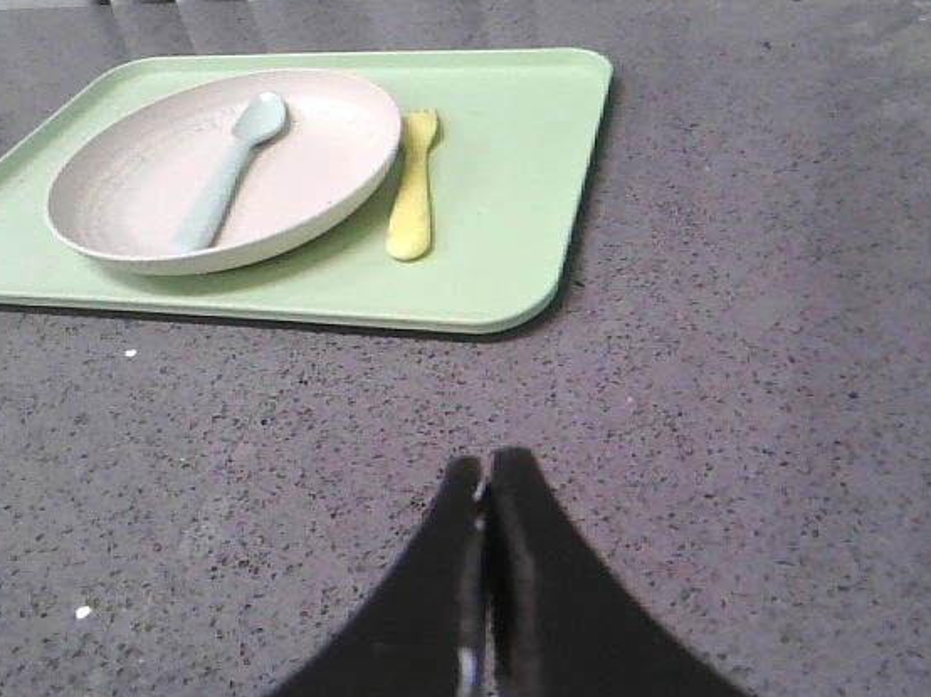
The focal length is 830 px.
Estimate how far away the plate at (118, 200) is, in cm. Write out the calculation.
True span ≈ 19.2 cm
Edges: (51, 225), (400, 122)
Apparent span = sqrt((400 - 51)^2 + (225 - 122)^2) = 364 px
Distance = focal length * true span / apparent span = 830 * 19.2 / 364 = 43.8 cm
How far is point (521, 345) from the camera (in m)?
0.358
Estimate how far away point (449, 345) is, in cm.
36.4
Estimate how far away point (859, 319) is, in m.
0.343
